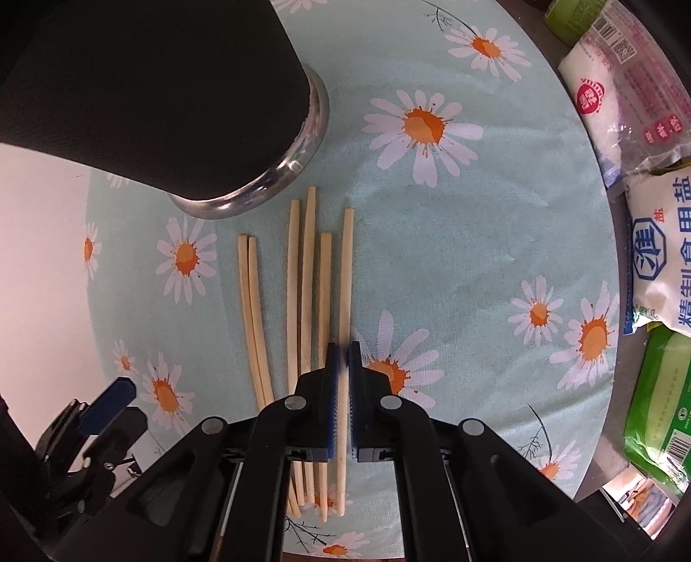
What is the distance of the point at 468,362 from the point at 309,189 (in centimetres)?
11.8

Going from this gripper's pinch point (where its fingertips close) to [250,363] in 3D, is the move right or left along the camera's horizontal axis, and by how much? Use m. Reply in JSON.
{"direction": "left", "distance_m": 0.053}

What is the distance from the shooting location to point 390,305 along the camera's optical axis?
4.90 inches

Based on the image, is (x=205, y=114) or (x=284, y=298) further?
(x=284, y=298)

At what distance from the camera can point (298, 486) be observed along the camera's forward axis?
0.135 metres

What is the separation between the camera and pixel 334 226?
0.414 ft

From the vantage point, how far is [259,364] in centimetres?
13.5

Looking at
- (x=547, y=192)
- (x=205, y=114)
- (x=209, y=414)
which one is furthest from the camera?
(x=209, y=414)

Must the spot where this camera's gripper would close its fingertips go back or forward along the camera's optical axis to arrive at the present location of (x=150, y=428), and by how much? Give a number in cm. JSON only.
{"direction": "forward", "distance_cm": 3.0}

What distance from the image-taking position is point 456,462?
61 mm

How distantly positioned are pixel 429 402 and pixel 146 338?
19.1 centimetres

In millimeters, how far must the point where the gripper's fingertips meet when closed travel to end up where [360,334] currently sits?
16

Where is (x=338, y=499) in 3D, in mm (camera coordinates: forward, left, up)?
(135, 3, -142)

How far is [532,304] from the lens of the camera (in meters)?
0.113

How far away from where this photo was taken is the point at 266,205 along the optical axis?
0.131m

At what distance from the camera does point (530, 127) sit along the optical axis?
0.105 meters

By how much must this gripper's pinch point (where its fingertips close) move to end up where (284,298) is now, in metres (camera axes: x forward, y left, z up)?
(0.003, 0.031, 0.030)

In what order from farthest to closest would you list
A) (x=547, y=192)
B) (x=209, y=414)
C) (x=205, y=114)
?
(x=209, y=414)
(x=547, y=192)
(x=205, y=114)

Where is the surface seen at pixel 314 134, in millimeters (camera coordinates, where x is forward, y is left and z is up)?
(121, 15, 79)

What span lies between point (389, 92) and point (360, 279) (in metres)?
0.106

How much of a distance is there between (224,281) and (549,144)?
20.7cm

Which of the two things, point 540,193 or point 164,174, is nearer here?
point 164,174

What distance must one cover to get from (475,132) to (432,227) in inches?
2.42

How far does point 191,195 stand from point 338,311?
9.7 centimetres

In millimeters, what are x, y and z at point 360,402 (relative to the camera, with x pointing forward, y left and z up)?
(82, -6, -38)

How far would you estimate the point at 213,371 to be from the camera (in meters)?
0.142

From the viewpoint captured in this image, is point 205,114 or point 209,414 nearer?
point 205,114
